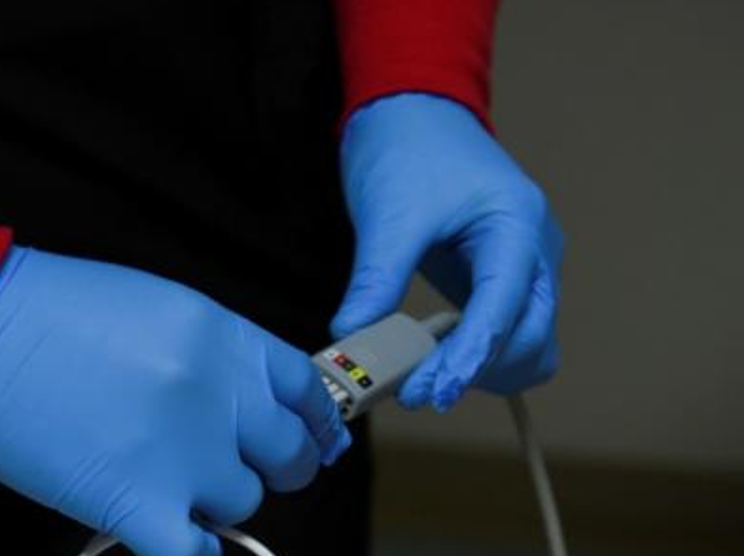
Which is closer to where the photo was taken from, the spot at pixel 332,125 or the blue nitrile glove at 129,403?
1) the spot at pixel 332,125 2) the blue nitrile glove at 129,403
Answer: 2
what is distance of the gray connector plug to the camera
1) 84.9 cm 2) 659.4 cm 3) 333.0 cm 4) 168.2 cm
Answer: 1
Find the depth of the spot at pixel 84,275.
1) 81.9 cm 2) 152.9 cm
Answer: 1
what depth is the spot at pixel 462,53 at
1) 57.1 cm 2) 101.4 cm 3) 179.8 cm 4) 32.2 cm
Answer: 2
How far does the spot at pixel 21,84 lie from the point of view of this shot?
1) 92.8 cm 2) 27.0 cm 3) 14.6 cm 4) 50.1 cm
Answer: 1
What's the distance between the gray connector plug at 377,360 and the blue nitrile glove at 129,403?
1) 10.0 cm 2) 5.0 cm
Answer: 1
